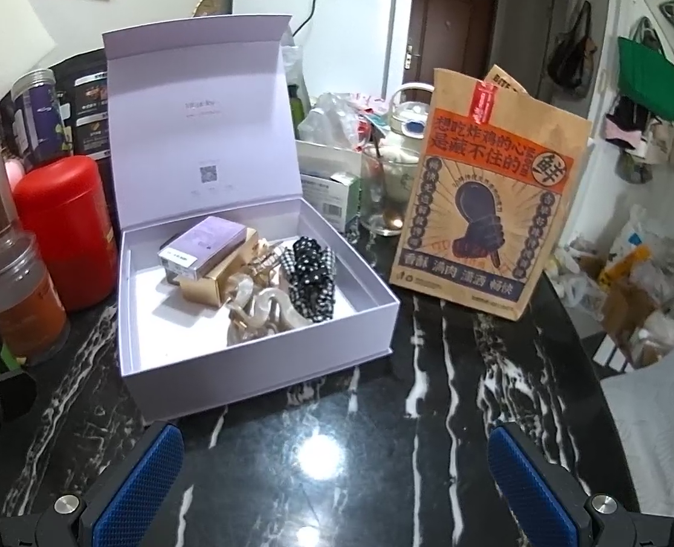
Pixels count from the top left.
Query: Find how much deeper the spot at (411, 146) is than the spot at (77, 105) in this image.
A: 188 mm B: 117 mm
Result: A
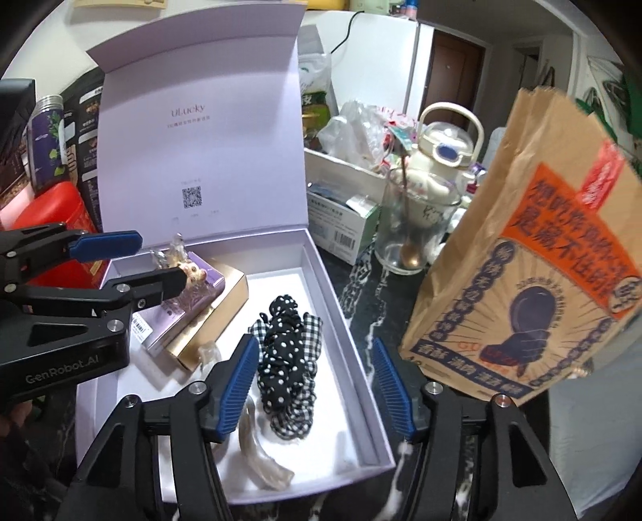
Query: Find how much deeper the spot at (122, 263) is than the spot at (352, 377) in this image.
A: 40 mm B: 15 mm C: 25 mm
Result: A
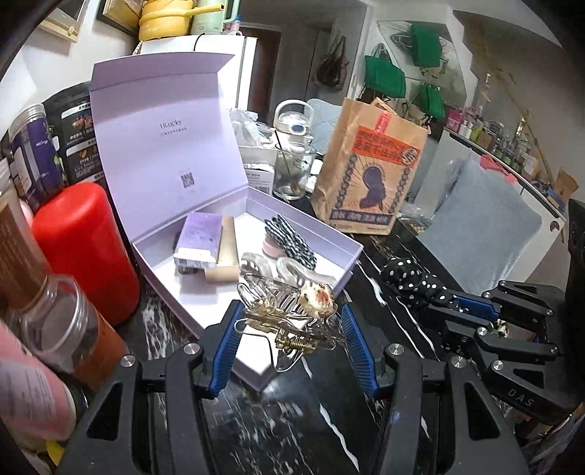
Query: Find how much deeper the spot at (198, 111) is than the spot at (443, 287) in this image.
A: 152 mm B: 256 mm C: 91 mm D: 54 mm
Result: A
